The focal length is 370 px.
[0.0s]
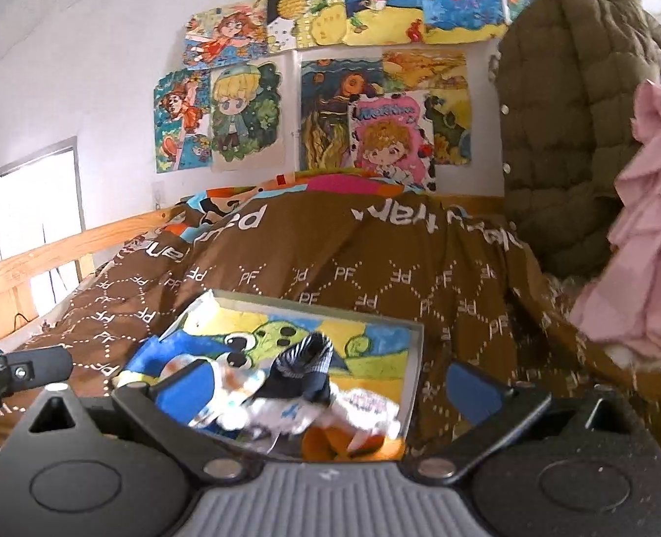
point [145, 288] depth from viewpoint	63.8 cm.
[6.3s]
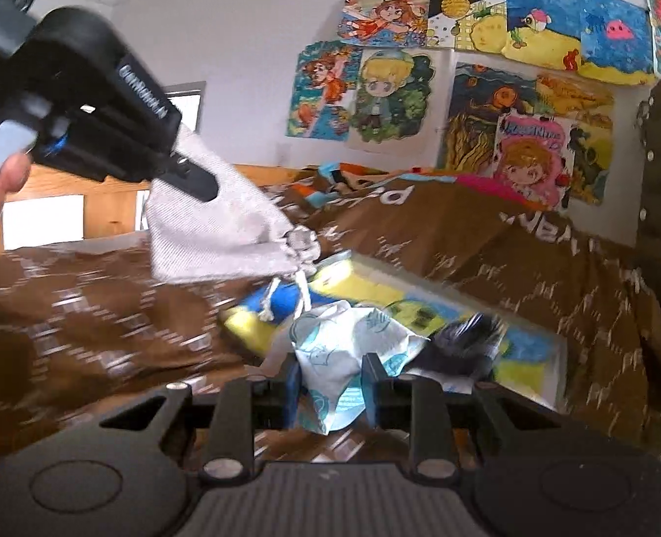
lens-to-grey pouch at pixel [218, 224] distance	20.9 cm.
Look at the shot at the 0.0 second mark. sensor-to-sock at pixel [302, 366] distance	36.4 cm.
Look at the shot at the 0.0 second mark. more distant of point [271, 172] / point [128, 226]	Point [271, 172].
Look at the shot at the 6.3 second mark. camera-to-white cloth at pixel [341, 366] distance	13.0 cm.
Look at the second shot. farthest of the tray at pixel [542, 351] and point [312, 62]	Point [312, 62].
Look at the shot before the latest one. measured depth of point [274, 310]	56.1 cm.
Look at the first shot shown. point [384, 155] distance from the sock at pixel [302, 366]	82.1 cm.
